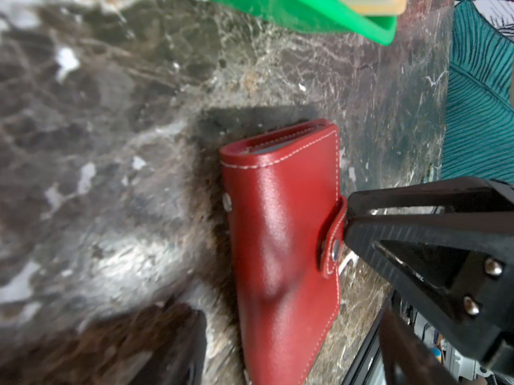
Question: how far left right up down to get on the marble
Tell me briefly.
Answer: About 4.7 cm to the left and 7.5 cm up.

